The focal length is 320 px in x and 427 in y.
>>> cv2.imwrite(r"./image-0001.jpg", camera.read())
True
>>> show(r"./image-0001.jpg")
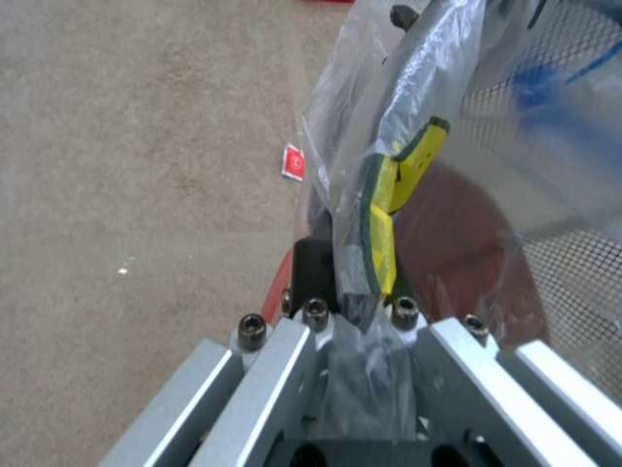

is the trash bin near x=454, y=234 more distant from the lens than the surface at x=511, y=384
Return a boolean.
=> True
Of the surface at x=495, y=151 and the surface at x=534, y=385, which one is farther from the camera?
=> The surface at x=495, y=151.
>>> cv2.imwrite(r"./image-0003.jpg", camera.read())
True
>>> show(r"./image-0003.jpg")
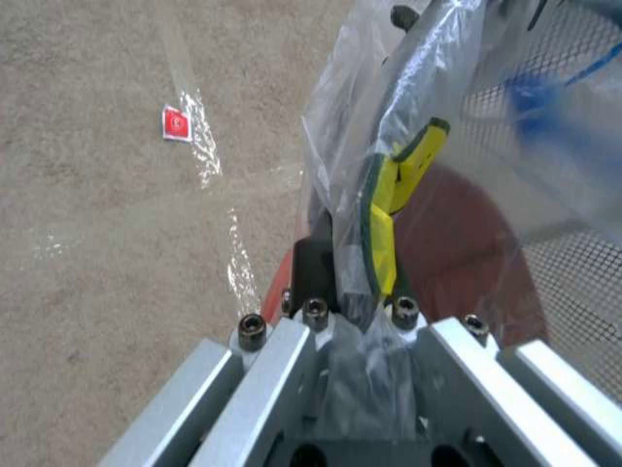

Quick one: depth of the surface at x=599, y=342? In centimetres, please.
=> 18.1 cm.
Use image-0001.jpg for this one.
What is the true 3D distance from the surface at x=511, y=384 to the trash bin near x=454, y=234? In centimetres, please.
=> 15.7 cm.
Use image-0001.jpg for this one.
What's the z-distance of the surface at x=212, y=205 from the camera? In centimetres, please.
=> 49.5 cm.
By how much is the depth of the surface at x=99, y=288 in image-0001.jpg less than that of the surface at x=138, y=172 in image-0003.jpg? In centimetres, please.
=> 10.7 cm.
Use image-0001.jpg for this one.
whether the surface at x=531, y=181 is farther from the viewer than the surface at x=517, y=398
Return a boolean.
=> True
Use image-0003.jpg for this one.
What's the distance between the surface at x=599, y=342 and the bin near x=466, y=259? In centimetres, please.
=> 7.6 cm.
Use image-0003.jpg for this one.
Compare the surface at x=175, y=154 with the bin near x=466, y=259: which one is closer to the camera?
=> The bin near x=466, y=259.
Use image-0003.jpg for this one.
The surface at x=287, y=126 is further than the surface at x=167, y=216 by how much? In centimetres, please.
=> 15.2 cm.
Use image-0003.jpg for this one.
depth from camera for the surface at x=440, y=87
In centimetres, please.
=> 9.6 cm.
